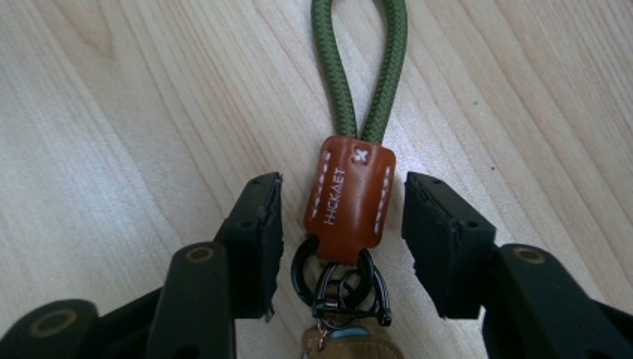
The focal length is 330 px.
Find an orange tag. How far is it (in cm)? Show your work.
Position in the image: (348, 205)
Opposite edges: (334, 260), (364, 142)
Size in pixels = sqrt((364 - 334)**2 + (260 - 142)**2) = 122 px
Actual size ~ 3.8 cm
Distance from the camera = focal length * actual size / size in pixels = 330 * 3.8 / 122 = 10.3 cm
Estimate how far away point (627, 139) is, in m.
0.115
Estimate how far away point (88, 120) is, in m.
0.114
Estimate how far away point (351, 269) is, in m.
0.111
